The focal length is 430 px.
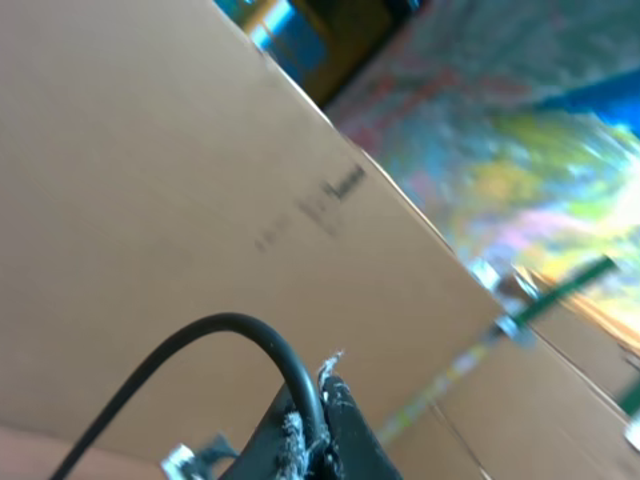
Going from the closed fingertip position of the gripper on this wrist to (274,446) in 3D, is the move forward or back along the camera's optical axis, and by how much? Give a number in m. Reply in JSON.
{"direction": "back", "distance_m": 0.034}

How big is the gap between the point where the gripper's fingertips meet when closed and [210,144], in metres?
0.586

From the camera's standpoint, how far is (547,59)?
146.0 cm

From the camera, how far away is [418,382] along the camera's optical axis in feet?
3.562

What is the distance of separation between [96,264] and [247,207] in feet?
0.805

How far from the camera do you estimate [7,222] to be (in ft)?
1.925

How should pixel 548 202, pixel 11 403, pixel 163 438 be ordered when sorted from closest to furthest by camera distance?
pixel 11 403, pixel 163 438, pixel 548 202

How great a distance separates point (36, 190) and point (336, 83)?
2.146m

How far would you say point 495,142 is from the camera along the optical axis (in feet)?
4.710

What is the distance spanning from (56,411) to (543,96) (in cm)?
155.0

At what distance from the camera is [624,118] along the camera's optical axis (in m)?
1.172

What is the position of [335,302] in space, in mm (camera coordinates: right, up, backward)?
(30, -123, -860)

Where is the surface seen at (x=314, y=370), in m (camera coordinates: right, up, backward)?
(-0.013, -0.282, -0.937)

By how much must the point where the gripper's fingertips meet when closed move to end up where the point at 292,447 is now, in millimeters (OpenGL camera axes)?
(-3, 4, 33)

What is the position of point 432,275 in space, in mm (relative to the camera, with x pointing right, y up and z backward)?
(236, -74, -906)

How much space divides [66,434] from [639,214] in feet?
4.329

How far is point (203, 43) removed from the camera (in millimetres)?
567

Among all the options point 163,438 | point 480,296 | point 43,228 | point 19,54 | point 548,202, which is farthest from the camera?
point 548,202

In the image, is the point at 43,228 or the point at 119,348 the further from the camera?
the point at 119,348

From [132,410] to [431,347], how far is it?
2.158 ft

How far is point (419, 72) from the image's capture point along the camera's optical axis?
1.953m

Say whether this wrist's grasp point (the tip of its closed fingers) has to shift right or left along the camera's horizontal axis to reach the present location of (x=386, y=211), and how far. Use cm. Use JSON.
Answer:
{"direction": "right", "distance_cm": 12.1}

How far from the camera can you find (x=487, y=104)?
1.549m

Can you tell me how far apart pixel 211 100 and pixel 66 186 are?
0.231m

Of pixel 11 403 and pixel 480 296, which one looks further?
pixel 480 296

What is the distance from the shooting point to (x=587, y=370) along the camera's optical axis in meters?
0.927

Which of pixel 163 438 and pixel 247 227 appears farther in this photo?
pixel 163 438
